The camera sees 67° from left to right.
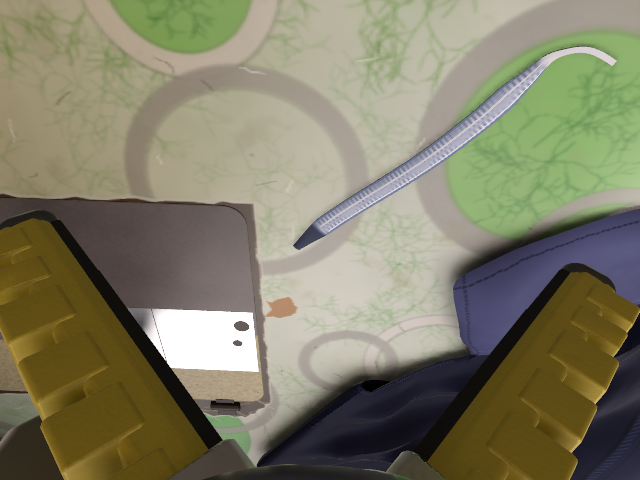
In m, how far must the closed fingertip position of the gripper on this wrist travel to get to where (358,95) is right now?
0.12

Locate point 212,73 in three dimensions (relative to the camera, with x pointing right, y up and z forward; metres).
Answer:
(-0.047, 0.072, 0.209)

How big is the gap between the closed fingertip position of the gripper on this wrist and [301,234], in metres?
0.14

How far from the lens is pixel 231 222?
10.16 inches

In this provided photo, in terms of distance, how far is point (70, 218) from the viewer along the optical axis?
0.856 ft

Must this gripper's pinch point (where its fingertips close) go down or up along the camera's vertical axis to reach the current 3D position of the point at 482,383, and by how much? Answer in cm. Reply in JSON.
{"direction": "down", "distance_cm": 2.0}

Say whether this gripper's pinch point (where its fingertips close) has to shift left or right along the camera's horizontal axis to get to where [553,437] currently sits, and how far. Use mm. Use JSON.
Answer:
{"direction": "right", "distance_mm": 42}

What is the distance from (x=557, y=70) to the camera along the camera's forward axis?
202 mm

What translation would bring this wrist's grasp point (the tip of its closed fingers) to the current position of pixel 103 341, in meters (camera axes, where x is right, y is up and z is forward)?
(-0.037, -0.011, -0.038)

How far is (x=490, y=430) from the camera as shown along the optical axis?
0.262ft

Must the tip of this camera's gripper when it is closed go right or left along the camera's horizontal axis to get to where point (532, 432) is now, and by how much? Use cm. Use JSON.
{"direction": "right", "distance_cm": 3.6}

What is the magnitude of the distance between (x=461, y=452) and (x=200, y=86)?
7.32 inches

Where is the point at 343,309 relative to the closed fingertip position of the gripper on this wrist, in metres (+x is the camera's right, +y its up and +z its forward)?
(0.016, -0.036, 0.175)

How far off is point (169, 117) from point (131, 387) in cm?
17.0

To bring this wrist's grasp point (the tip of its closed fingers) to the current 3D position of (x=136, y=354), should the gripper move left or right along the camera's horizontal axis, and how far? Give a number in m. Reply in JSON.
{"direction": "left", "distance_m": 0.031}

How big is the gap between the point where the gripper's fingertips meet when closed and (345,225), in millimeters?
136

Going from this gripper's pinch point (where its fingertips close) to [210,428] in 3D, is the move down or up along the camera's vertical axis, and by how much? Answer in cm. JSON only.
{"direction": "down", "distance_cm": 2.3}

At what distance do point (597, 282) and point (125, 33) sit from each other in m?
0.20

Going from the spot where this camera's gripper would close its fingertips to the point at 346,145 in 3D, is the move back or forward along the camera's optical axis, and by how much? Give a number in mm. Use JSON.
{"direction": "forward", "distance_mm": 105}

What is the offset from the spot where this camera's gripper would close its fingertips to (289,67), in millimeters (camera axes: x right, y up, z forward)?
(-12, 81, 84)
